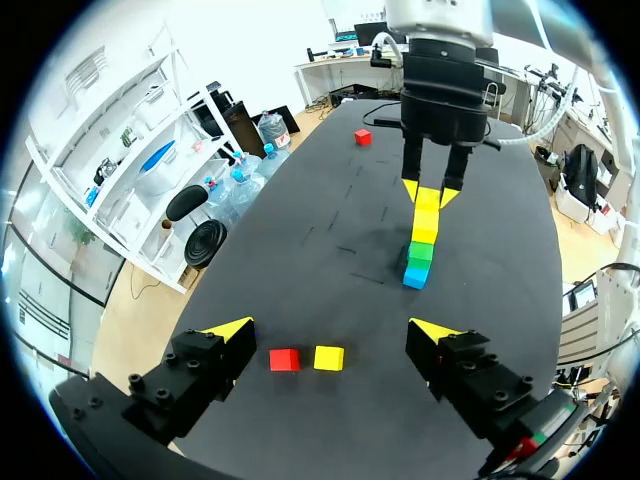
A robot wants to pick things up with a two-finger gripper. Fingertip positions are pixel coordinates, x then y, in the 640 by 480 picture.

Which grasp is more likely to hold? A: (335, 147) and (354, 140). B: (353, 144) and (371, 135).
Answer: B

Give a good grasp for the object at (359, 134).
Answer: [[353, 137], [373, 143]]

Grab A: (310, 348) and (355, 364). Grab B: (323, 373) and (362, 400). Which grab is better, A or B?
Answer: A

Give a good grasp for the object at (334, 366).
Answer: [[312, 357], [351, 359]]

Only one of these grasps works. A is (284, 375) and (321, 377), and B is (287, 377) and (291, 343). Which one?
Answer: B

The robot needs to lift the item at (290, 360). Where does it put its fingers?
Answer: [[287, 345], [287, 376]]

